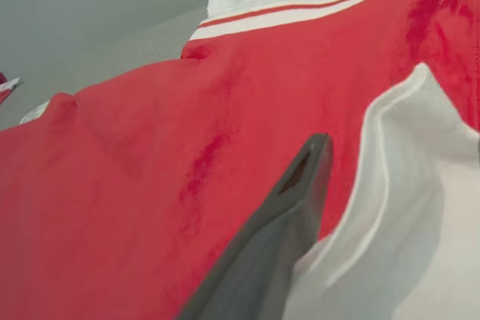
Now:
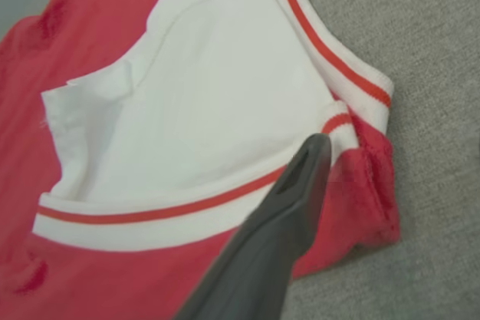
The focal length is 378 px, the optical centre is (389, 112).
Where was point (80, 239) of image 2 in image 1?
out of view
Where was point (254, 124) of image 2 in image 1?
out of view
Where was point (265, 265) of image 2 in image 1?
on the gripper
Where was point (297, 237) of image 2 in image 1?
on the gripper
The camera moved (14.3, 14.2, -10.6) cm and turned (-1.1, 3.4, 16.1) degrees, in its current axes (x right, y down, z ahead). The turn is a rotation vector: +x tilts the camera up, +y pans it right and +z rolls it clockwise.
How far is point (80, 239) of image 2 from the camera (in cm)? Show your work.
Same point in image 1: out of view, so can't triangulate
Estimated depth ≈ 13.8 cm
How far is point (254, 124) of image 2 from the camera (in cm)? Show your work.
Same point in image 1: out of view, so can't triangulate
Estimated depth ≈ 13.2 cm
